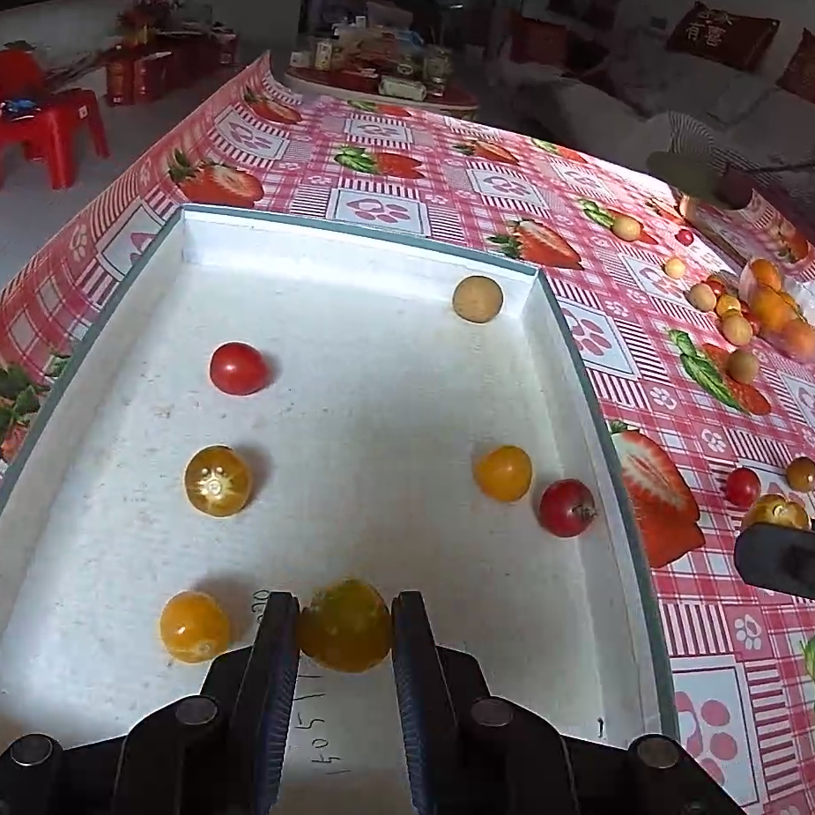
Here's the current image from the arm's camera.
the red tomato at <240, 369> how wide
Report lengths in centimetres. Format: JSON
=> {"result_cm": 2.3}
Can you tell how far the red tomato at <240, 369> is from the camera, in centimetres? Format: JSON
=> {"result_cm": 21.3}
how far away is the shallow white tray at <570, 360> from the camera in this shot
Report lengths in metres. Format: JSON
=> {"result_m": 0.236}
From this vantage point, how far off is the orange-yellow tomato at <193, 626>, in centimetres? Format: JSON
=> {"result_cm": 14.2}
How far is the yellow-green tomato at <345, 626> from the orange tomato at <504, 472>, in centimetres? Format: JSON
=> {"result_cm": 11.0}
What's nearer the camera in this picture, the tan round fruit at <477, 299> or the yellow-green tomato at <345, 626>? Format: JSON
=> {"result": "yellow-green tomato"}
